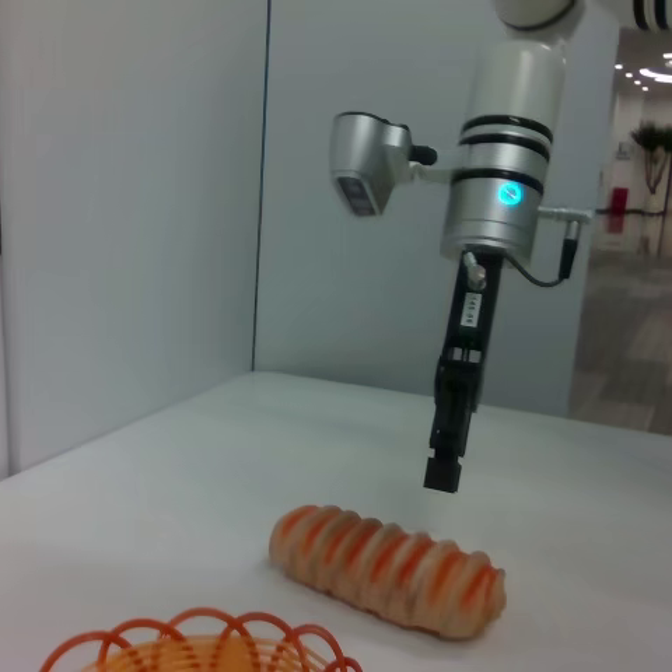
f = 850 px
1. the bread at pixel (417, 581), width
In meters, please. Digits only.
0.050
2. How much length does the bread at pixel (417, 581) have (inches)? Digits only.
5.2
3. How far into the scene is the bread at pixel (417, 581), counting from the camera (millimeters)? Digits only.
445
